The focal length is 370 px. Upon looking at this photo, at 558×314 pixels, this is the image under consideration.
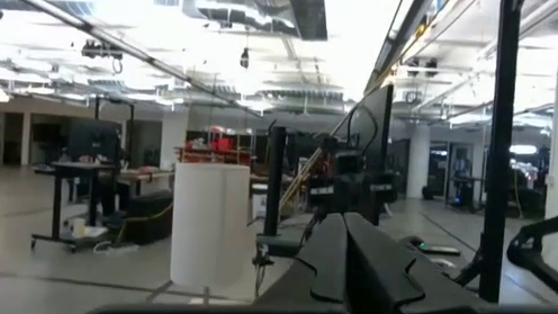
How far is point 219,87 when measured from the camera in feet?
18.967

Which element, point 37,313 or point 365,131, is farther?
point 37,313

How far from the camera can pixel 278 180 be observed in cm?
135.0

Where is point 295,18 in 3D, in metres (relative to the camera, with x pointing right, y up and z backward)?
(0.198, 1.593, -4.215)

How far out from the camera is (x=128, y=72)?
19.168 ft

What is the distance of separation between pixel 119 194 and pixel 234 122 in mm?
1939

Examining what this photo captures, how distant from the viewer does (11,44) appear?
5778 mm

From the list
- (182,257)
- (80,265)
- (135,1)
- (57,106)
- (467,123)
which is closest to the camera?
(182,257)

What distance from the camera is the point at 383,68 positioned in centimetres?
468.0

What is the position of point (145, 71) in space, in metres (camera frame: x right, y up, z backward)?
(-2.032, 1.315, -5.817)

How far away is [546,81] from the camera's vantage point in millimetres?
4854

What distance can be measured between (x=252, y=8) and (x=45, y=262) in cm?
345.1

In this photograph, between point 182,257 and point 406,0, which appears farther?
point 406,0

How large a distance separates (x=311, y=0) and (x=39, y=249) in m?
4.005

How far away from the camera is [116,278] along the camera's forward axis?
355.3 cm

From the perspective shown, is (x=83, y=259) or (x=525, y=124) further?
(x=525, y=124)

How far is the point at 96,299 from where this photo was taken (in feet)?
10.162

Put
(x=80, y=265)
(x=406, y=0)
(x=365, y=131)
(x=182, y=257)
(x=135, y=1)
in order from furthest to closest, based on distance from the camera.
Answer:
(x=135, y=1) > (x=80, y=265) > (x=406, y=0) > (x=365, y=131) > (x=182, y=257)

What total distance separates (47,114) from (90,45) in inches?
55.13

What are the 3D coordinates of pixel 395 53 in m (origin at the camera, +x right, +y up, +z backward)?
(1.368, 1.211, -4.170)

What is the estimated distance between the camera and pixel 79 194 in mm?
5244

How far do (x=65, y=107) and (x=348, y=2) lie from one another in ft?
15.755

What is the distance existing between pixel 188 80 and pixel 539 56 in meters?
5.123
